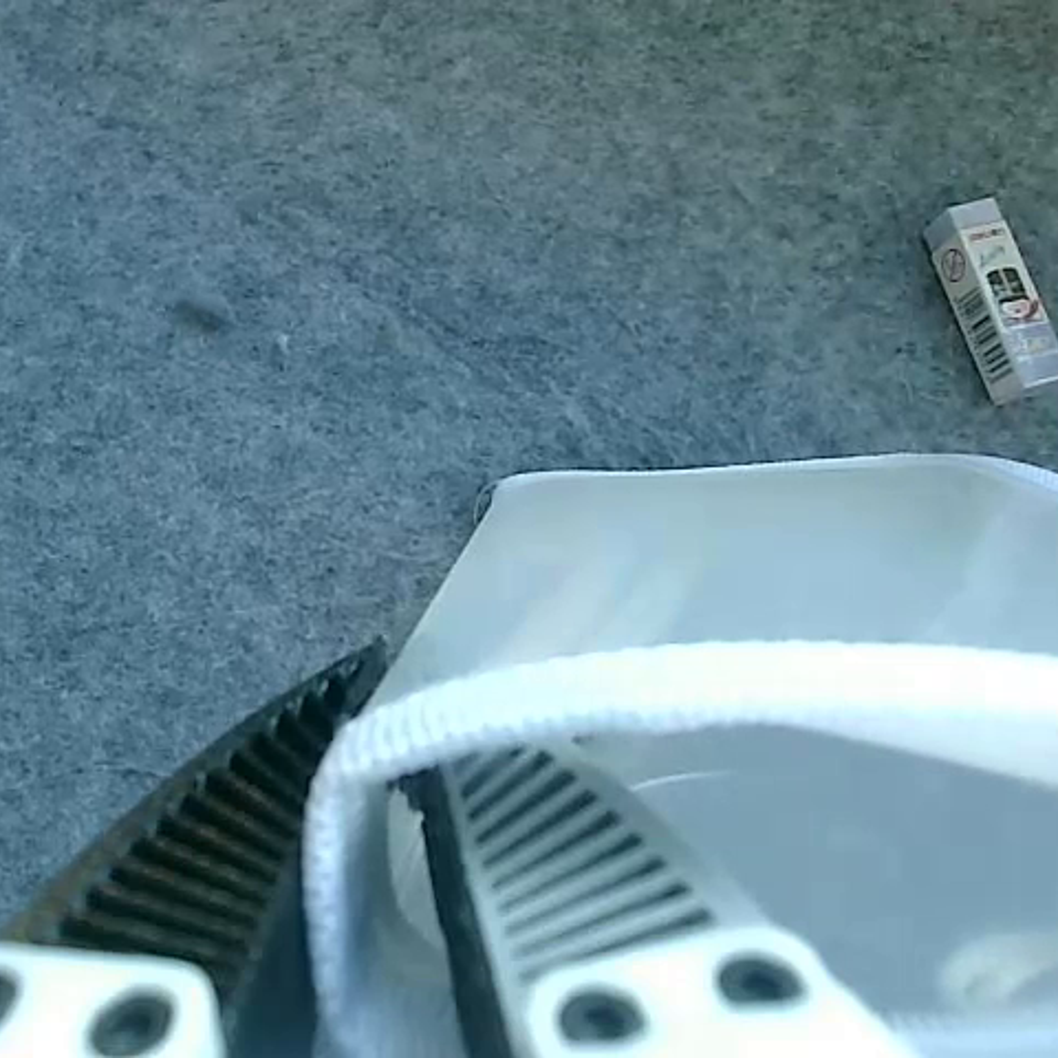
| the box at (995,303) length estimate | 2 inches |
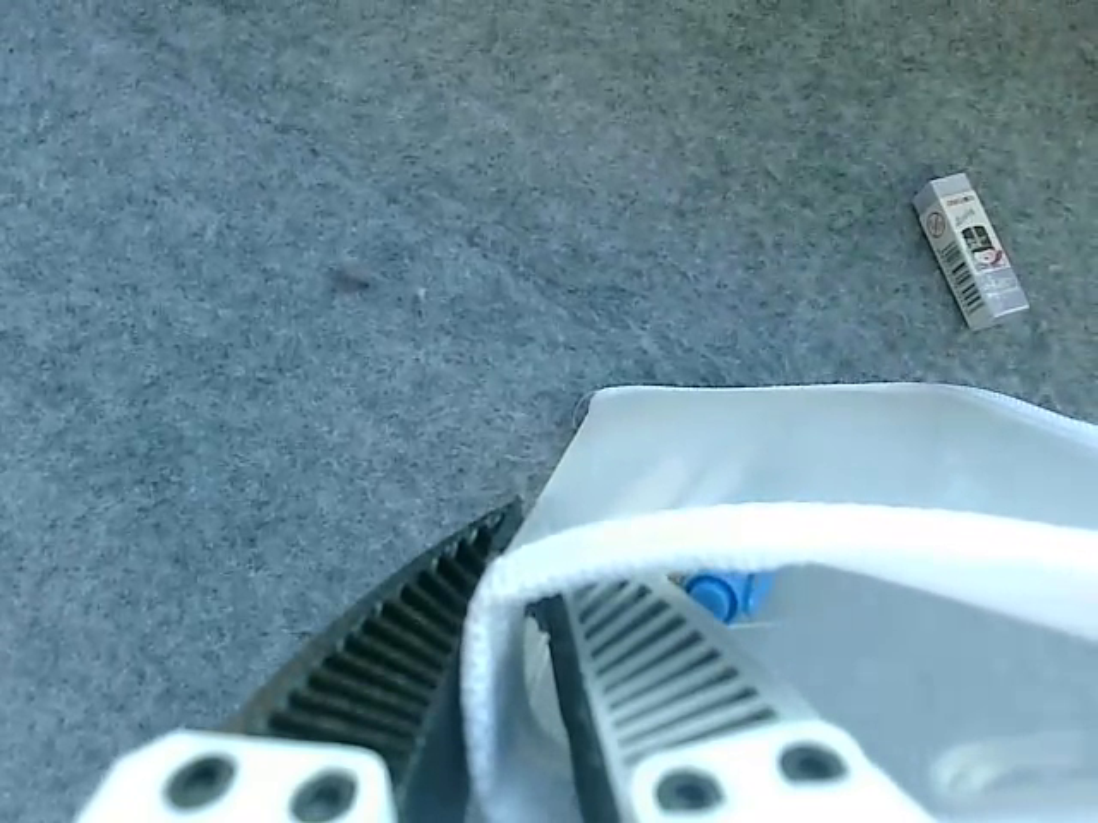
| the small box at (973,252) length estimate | 2 inches |
